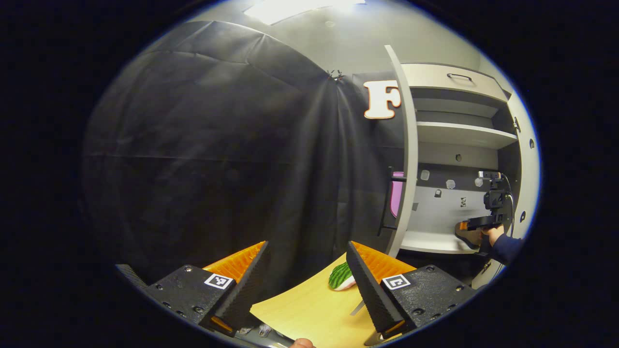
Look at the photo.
distance camera to pixel (343, 220): 88 centimetres
distance camera to pixel (295, 268): 62 centimetres
distance camera to pixel (312, 97): 65 centimetres
distance camera to pixel (261, 158): 46 centimetres
distance camera to pixel (321, 108): 73 centimetres
distance camera to pixel (410, 79): 35 centimetres
